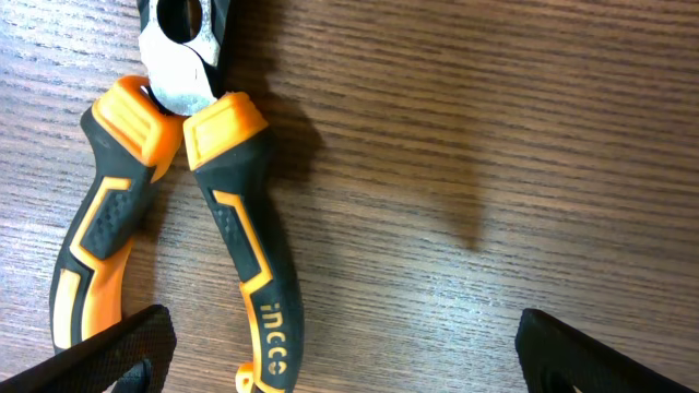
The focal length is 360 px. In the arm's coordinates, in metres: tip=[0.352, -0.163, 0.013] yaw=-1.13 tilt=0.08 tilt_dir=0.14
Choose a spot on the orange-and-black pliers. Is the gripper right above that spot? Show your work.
Orange-and-black pliers: pixel (154, 107)
Where the gripper would land: (344, 275)
Error right in the picture ≈ -0.046 m
Error up in the picture ≈ 0.056 m
Picture right, in the arm's axes = (cos(yaw), sin(yaw)) = (cos(-1.13), sin(-1.13)) = (0.427, -0.904)
Picture up, in the arm's axes = (-sin(yaw), cos(yaw)) = (0.904, 0.427)
Move = error right × picture right + error up × picture up = -0.046 × (0.427, -0.904) + 0.056 × (0.904, 0.427) = (0.031, 0.065) m
New position = tip + move = (0.352, -0.163) + (0.031, 0.065) = (0.383, -0.098) m
Length of the move = √(0.031² + 0.065²) = 0.072 m
Lined up (within 0.02 m)? 0.072 ≥ 0.02, so no
